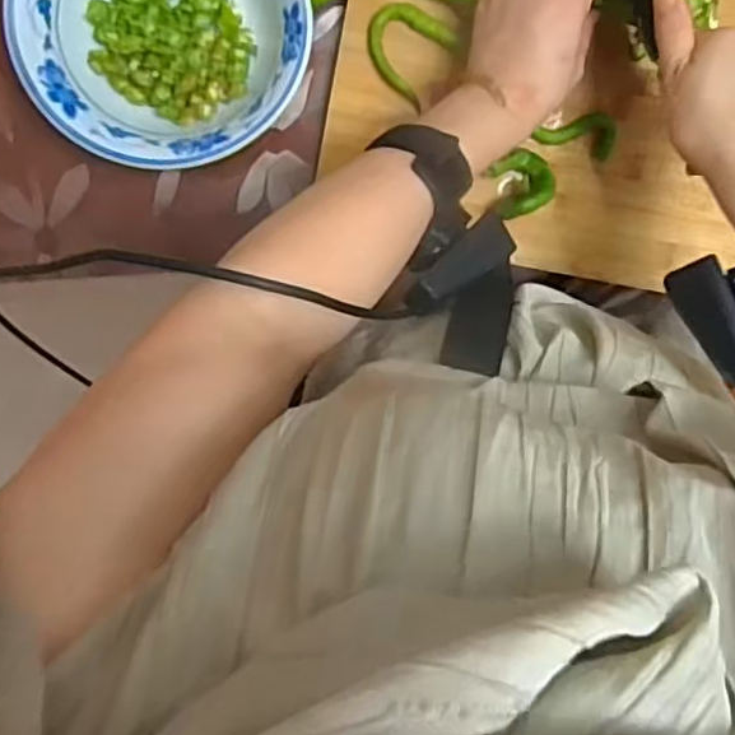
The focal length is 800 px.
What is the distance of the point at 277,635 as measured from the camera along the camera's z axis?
7.41 inches

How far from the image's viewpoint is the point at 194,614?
194mm

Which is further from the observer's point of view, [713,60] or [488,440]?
[713,60]

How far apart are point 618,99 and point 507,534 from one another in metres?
0.433

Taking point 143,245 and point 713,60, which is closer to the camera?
point 713,60

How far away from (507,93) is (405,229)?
115 mm

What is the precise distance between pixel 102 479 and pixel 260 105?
1.054 feet

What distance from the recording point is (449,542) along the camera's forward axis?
0.691ft

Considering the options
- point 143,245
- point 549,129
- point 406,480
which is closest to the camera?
point 406,480

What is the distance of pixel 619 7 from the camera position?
0.522 m

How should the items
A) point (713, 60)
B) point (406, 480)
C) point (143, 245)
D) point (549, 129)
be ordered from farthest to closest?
point (143, 245) → point (549, 129) → point (713, 60) → point (406, 480)

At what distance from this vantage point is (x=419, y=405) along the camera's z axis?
10.00 inches

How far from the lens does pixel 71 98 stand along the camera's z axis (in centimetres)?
51.4

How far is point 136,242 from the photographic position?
59.6 centimetres

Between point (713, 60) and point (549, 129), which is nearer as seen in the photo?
point (713, 60)

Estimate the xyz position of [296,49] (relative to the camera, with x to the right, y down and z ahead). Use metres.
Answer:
(-0.043, -0.205, 0.493)

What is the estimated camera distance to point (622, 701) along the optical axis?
166 millimetres

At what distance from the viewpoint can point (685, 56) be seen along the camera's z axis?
0.420 metres

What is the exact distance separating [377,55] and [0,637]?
436mm

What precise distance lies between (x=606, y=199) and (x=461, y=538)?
414mm

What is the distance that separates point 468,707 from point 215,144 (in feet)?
1.412

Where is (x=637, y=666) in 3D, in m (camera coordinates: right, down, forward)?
(0.058, 0.061, 0.170)

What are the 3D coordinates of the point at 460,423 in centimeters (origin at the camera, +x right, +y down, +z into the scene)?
(3.0, 1.6, 24.3)
